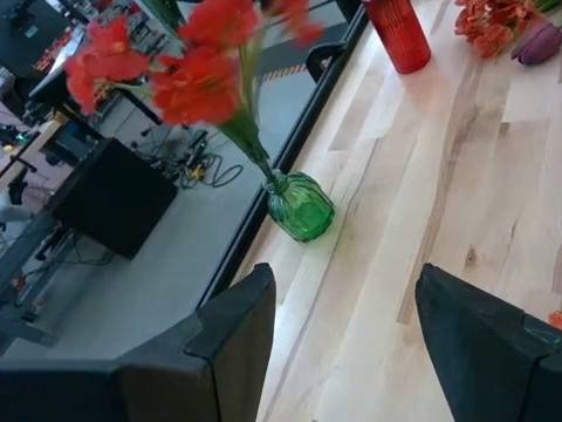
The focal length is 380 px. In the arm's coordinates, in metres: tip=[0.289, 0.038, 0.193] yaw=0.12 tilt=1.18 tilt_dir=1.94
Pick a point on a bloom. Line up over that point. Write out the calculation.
Bloom: at (539, 45)
Going straight down, the gripper lands: below the picture
Error right in the picture ~ 0.155 m
Error up in the picture ~ 0.324 m
Picture right, in the arm's axes = (cos(yaw), sin(yaw)) = (cos(0.12), sin(0.12)) = (0.993, 0.120)
Picture up, in the arm's axes = (-sin(yaw), cos(yaw)) = (-0.120, 0.993)
Move = error right * picture right + error up * picture up = 0.155 * (0.993, 0.120) + 0.324 * (-0.120, 0.993) = (0.115, 0.340) m
Target = tip + move = (0.289, 0.038) + (0.115, 0.340) = (0.404, 0.378) m
Distance to move = sqrt(0.115**2 + 0.340**2) = 0.359 m
Lined up already (within 0.02 m)? 0.359 >= 0.02, so no
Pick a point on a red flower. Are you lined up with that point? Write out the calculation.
Red flower: at (219, 27)
Going straight down, the gripper lands: below the picture
Error right in the picture ~ -0.059 m
Error up in the picture ~ 0.187 m
Picture right, in the arm's axes = (cos(yaw), sin(yaw)) = (cos(0.12), sin(0.12)) = (0.993, 0.120)
Picture up, in the arm's axes = (-sin(yaw), cos(yaw)) = (-0.120, 0.993)
Move = error right * picture right + error up * picture up = -0.059 * (0.993, 0.120) + 0.187 * (-0.120, 0.993) = (-0.081, 0.179) m
Target = tip + move = (0.289, 0.038) + (-0.081, 0.179) = (0.208, 0.217) m
Distance to move = sqrt((-0.081)**2 + 0.179**2) = 0.196 m
Lined up (within 0.02 m)? 0.196 >= 0.02, so no
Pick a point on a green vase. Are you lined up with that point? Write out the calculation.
Green vase: at (300, 205)
Going straight down, the gripper lands: below the picture
Error right in the picture ~ -0.122 m
Error up in the picture ~ 0.229 m
Picture right, in the arm's axes = (cos(yaw), sin(yaw)) = (cos(0.12), sin(0.12)) = (0.993, 0.120)
Picture up, in the arm's axes = (-sin(yaw), cos(yaw)) = (-0.120, 0.993)
Move = error right * picture right + error up * picture up = -0.122 * (0.993, 0.120) + 0.229 * (-0.120, 0.993) = (-0.149, 0.213) m
Target = tip + move = (0.289, 0.038) + (-0.149, 0.213) = (0.140, 0.251) m
Distance to move = sqrt((-0.149)**2 + 0.213**2) = 0.260 m
Lined up (within 0.02 m)? 0.260 >= 0.02, so no
